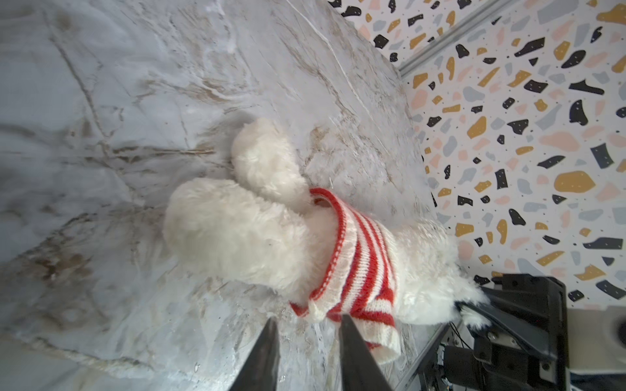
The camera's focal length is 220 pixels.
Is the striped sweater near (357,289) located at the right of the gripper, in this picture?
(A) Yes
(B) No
A
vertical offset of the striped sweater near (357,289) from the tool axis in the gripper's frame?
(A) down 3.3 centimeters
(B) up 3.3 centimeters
A
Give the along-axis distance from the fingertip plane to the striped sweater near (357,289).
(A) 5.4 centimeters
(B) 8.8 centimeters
A
